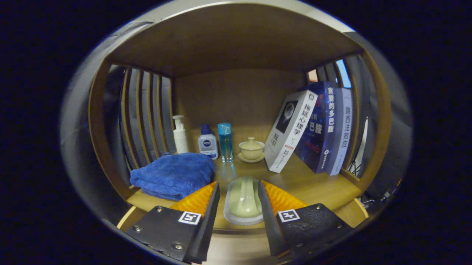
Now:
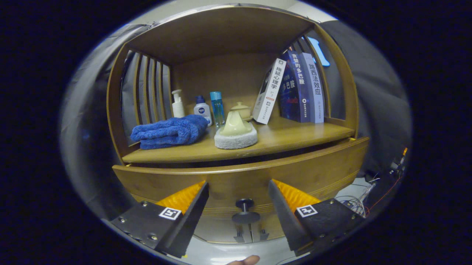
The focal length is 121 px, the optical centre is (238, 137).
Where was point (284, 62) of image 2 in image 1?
[315, 97]
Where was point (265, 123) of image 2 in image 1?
[278, 172]
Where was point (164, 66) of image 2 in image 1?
[164, 79]
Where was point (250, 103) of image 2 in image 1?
[262, 136]
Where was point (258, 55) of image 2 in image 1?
[279, 72]
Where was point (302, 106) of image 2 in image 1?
[323, 157]
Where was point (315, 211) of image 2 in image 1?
on the gripper
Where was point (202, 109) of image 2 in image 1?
[208, 142]
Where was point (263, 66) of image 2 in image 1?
[283, 87]
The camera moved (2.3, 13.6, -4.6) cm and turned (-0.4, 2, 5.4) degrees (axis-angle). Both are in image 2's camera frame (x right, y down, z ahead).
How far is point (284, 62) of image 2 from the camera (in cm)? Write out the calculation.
Same point in image 1: (315, 97)
Lens distortion: too large to triangulate
Estimated depth ~ 28.4 cm
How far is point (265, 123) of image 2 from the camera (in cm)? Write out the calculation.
Same point in image 1: (278, 172)
Lens distortion: too large to triangulate
Estimated depth ~ 33.9 cm
